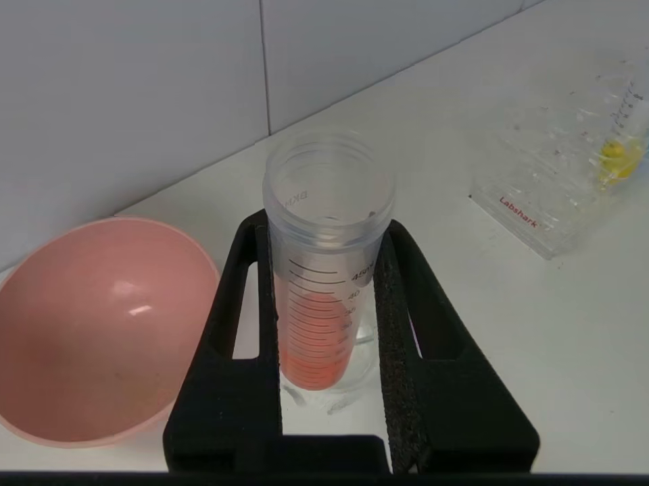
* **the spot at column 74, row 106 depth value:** 29.3 cm
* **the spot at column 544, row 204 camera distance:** 39.0 cm
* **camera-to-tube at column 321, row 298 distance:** 12.3 cm
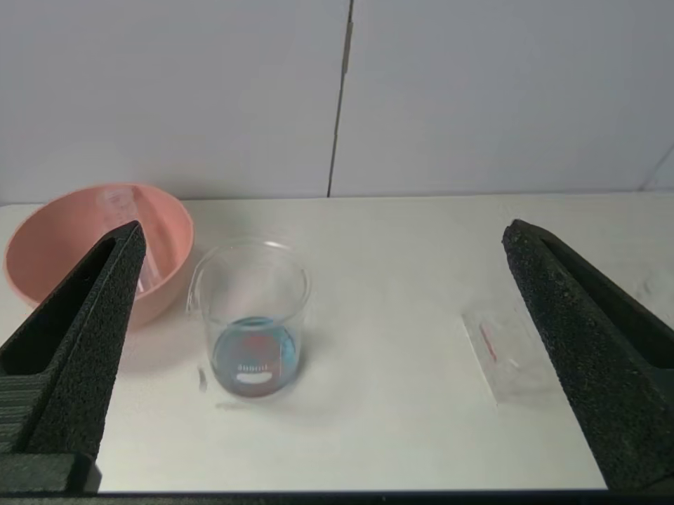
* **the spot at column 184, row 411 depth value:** 34.8 cm
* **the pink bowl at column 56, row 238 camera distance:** 38.5 cm
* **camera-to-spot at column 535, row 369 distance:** 40.3 cm
